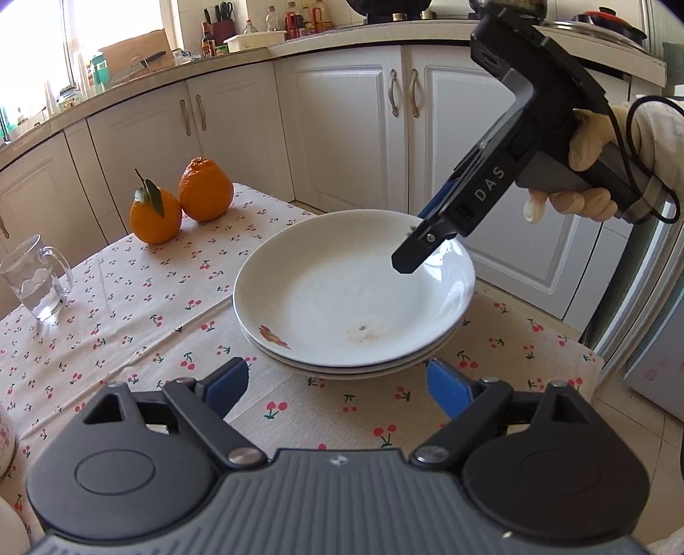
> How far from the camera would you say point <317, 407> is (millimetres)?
about 203 millimeters
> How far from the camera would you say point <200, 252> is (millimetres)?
about 369 millimeters
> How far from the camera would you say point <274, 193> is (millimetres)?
about 1382 millimeters
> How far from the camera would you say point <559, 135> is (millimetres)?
about 145 millimeters
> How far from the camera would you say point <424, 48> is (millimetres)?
about 634 millimeters
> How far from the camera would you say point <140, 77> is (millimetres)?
about 717 millimeters
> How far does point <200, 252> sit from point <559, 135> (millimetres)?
about 385 millimeters
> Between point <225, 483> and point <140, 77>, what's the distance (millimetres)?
about 1162 millimeters
